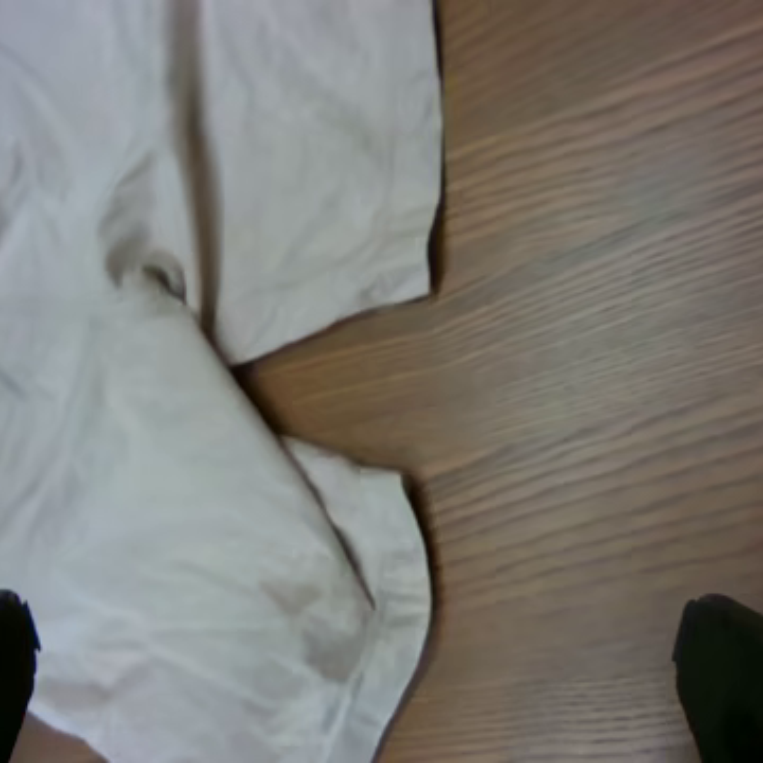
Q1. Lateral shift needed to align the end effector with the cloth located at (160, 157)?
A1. 13.0 centimeters left.

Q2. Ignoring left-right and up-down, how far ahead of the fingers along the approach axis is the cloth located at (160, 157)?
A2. ~39.8 centimeters.

